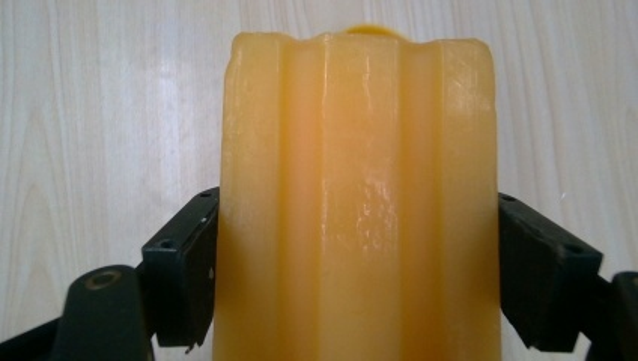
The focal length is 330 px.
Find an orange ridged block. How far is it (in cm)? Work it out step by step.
Pixel: (357, 244)
Endpoints: (221, 197), (495, 197)
Apparent span = 495 − 221 = 274 px
Actual span ≈ 6.6 cm
Distance from the camera = focal length × actual span ÷ apparent span = 330 × 6.6 ÷ 274 = 7.9 cm
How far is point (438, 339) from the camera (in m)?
0.076
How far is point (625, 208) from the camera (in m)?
0.195
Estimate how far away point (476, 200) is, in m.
0.078
